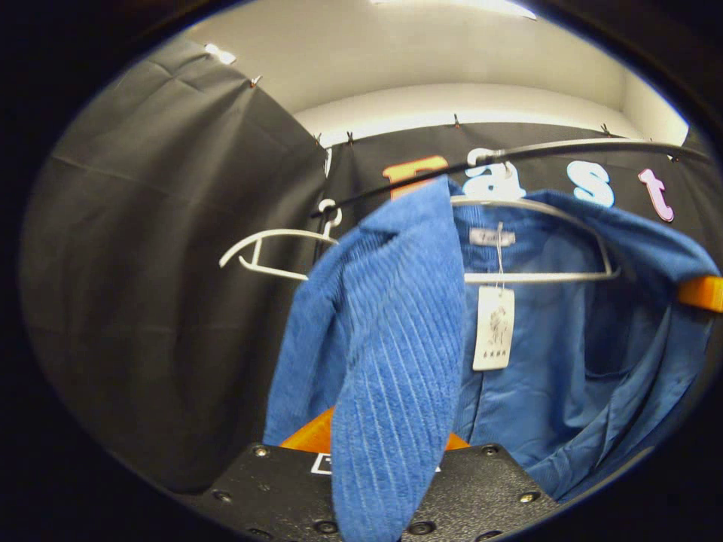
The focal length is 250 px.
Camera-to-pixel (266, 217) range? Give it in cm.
76.3 centimeters
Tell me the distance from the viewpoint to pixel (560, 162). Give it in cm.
58.0 centimeters
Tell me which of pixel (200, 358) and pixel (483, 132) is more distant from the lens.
Pixel (483, 132)
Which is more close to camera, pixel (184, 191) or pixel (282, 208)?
Pixel (184, 191)
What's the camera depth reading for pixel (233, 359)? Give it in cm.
59.2 centimeters
